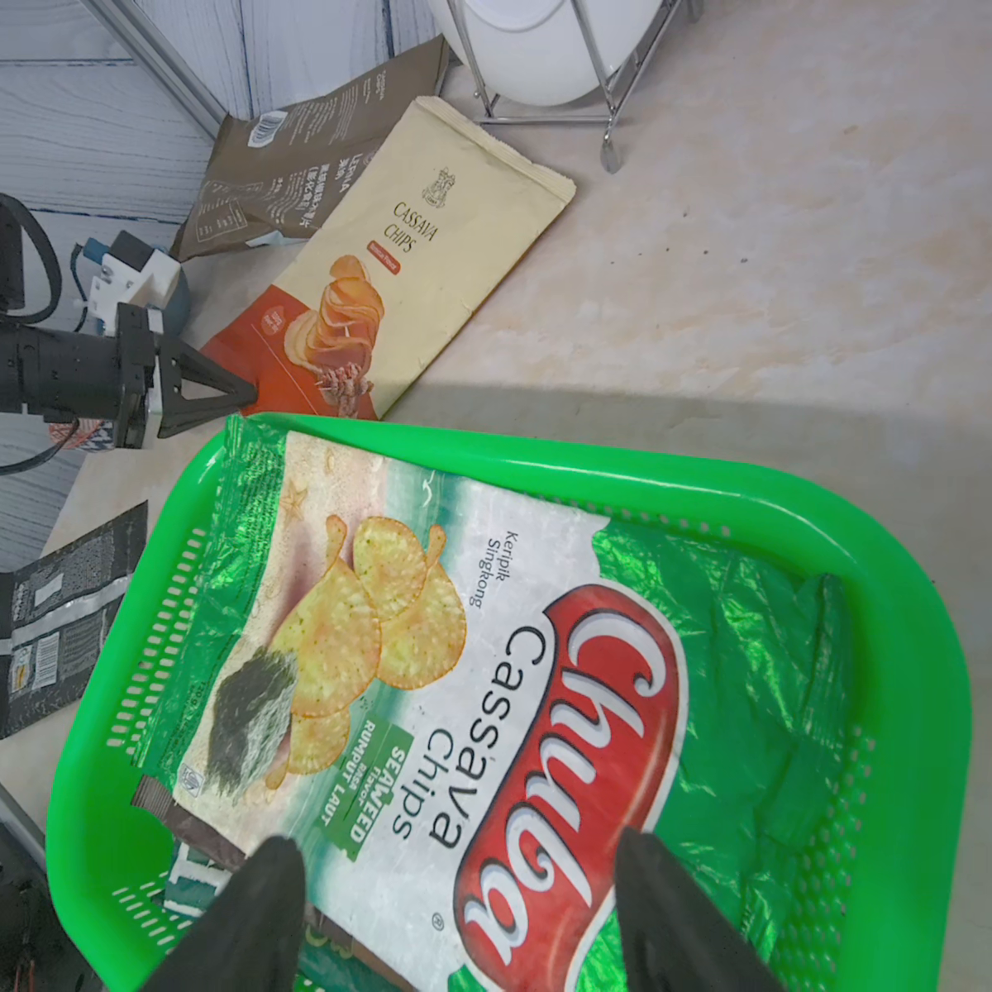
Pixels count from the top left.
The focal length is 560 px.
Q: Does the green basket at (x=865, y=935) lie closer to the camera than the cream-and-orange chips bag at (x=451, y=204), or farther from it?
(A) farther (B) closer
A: (B) closer
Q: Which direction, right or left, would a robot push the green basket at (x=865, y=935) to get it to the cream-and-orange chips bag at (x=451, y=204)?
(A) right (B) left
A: (B) left
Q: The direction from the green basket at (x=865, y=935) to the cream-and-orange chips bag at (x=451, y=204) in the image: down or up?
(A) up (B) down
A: (A) up
